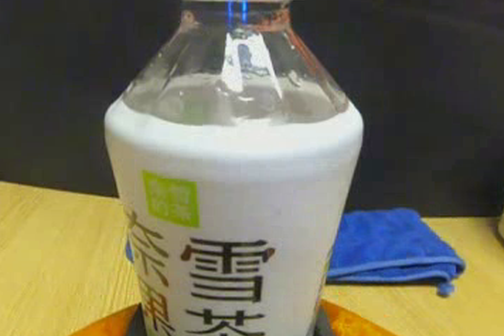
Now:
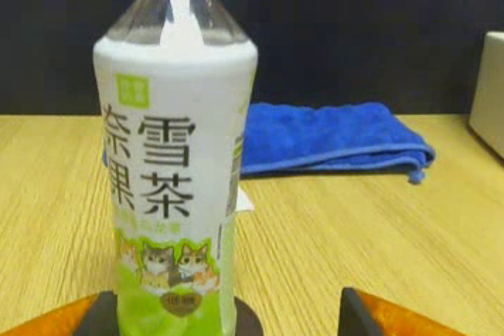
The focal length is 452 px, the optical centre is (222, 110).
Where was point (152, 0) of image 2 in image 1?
moved
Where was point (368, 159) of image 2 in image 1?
[399, 272]
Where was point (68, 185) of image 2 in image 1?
[88, 278]
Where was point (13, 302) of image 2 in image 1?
out of view
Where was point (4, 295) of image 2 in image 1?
out of view
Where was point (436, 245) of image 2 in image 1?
out of view
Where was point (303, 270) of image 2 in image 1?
out of view
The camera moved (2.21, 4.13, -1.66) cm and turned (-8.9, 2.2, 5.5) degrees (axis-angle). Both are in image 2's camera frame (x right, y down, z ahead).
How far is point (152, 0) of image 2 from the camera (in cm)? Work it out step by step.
Match in image 1: it moved, so can't triangulate
Depth by eye ≈ 14.2 cm
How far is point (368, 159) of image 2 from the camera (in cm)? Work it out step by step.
Match in image 1: (399, 272)
Lens distortion: too large to triangulate
Depth by eye ≈ 45.0 cm
